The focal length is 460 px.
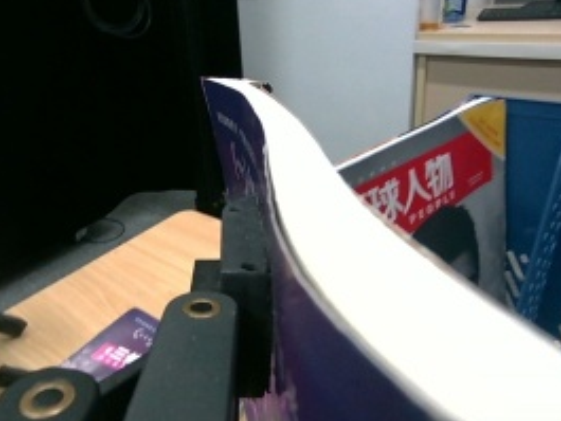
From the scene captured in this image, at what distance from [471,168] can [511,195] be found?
5.9 cm

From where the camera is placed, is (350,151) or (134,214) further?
(134,214)

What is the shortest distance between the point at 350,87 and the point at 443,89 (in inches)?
12.73

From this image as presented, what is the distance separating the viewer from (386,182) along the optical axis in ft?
1.008

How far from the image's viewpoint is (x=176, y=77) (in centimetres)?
169.4

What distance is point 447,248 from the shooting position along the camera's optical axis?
0.356m

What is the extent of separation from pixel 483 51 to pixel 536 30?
0.143m

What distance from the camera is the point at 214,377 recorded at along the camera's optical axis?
0.209ft

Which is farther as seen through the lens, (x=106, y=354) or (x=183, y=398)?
(x=106, y=354)

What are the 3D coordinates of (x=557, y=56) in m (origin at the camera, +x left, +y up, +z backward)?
(-0.718, 0.403, -1.254)

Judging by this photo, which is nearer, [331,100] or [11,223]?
[11,223]

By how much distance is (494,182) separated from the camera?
391 millimetres

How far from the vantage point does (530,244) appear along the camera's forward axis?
0.408 meters

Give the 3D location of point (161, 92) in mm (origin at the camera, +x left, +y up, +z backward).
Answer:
(480, 479, -1814)

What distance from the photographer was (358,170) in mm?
291

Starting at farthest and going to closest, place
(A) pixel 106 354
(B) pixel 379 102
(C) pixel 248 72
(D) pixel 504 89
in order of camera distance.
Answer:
(C) pixel 248 72
(B) pixel 379 102
(D) pixel 504 89
(A) pixel 106 354

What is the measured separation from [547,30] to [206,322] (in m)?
1.544

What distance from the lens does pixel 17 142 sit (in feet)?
4.674

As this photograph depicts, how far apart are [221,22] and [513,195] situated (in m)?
1.385

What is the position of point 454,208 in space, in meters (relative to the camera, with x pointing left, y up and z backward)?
(-0.129, 0.002, -0.357)

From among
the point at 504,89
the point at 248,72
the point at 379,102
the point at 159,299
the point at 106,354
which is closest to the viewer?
the point at 106,354

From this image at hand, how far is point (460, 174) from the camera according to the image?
1.173ft

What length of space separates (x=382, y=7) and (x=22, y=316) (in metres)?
1.367
